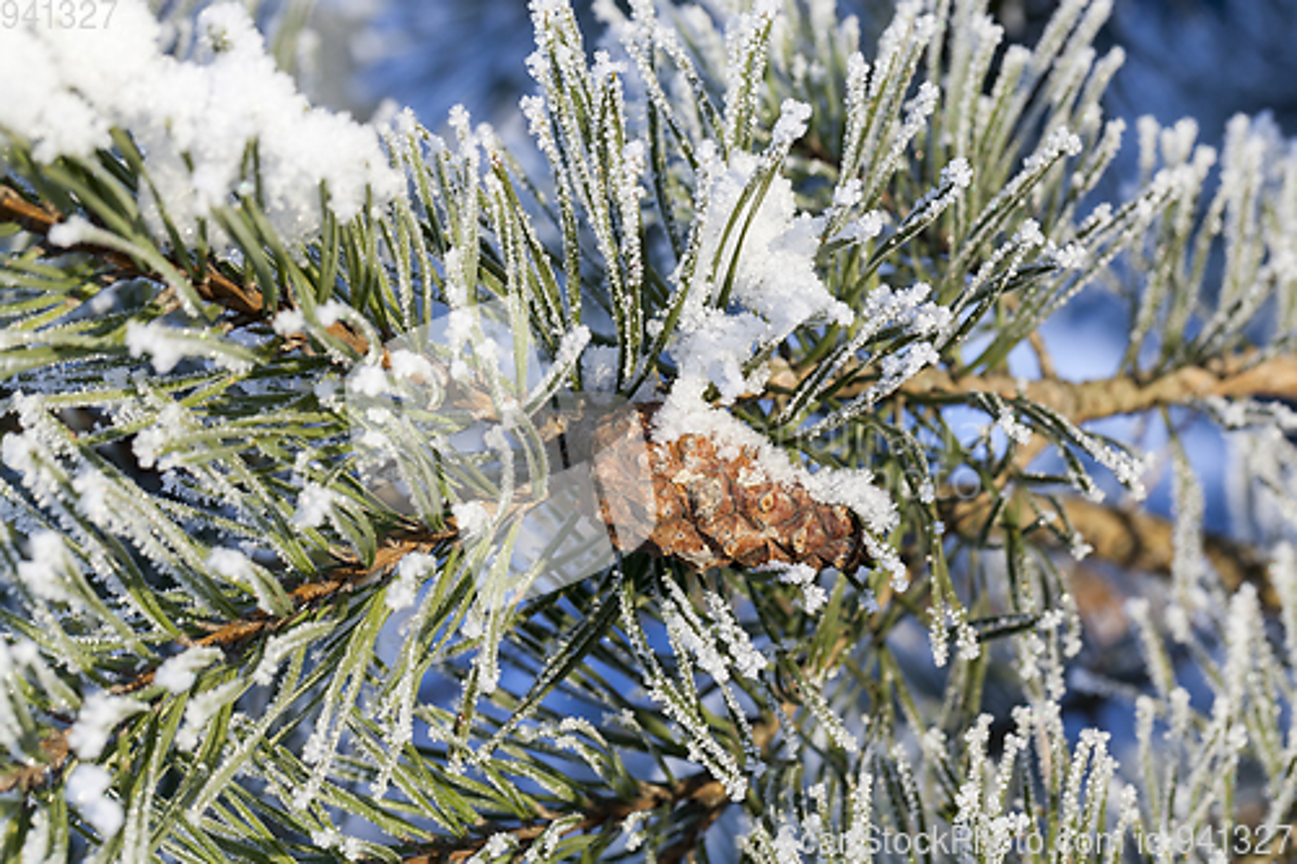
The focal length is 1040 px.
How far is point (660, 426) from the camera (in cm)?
15.6
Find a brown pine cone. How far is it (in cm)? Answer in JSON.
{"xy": [712, 504], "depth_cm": 15.5}
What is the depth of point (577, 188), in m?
0.150
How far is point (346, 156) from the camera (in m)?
0.133
